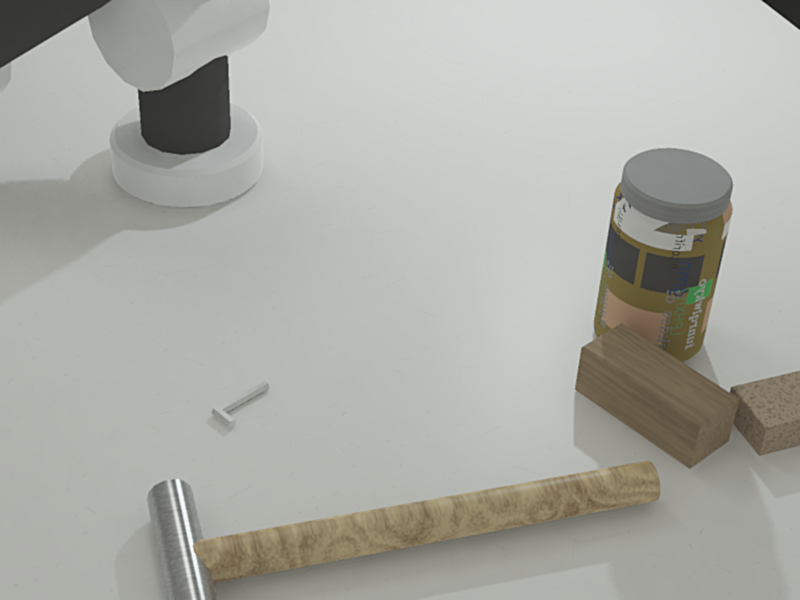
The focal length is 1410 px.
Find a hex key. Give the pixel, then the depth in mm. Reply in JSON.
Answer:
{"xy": [238, 402], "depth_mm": 900}

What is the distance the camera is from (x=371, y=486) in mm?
852

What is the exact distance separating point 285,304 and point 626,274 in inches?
9.48

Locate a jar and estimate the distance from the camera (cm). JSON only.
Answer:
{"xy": [665, 248], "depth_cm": 88.6}

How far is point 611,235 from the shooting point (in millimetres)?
917

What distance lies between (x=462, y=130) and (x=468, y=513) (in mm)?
464

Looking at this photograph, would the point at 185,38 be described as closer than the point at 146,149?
Yes

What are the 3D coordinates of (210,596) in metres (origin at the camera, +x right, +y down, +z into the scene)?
(-0.101, 0.158, 0.750)

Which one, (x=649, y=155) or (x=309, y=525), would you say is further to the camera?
(x=649, y=155)

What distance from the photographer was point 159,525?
0.790 metres

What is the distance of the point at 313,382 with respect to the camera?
0.925 meters

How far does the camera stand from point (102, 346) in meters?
0.945

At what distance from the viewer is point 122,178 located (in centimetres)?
108.2

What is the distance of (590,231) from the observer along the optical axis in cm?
107.6

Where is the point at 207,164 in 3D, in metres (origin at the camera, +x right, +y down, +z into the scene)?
(-0.146, -0.102, 1.064)

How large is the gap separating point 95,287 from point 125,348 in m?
0.073

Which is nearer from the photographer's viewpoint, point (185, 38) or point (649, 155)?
point (649, 155)

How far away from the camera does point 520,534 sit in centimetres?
82.6

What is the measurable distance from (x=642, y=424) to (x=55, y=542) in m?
0.366
